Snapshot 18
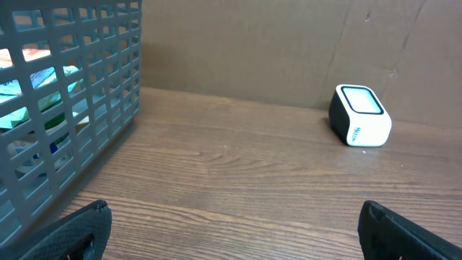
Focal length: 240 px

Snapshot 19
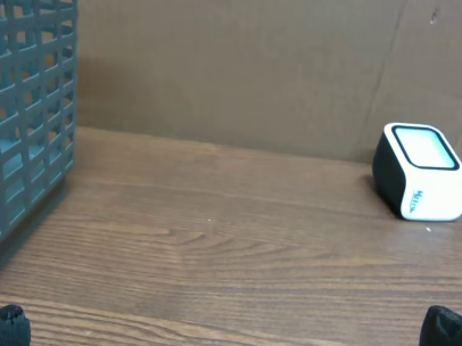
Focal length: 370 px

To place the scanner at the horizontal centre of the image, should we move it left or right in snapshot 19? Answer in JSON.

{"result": "left"}

